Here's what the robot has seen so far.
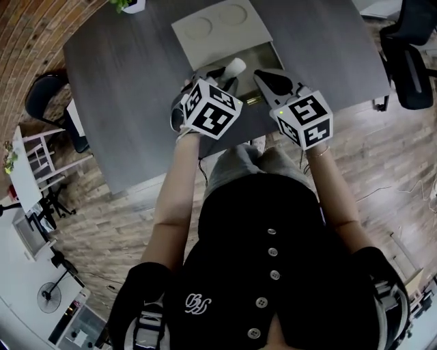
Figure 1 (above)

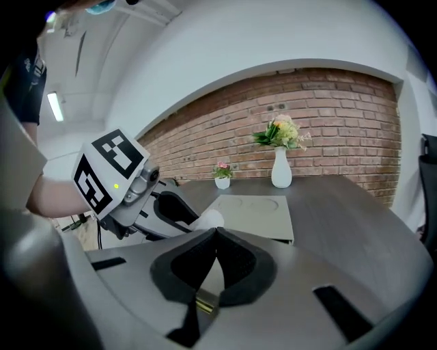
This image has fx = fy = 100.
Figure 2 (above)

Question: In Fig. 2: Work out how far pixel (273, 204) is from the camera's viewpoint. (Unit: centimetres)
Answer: Roughly 28 cm from the viewpoint.

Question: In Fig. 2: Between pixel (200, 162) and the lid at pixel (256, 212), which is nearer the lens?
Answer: The lid at pixel (256, 212), it seems.

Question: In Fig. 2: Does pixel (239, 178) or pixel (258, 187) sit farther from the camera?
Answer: It's pixel (239, 178).

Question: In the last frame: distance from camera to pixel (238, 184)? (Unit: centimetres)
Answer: Pixel (238, 184) sits about 65 cm away.

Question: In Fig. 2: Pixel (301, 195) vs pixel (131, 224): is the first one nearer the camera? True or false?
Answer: false

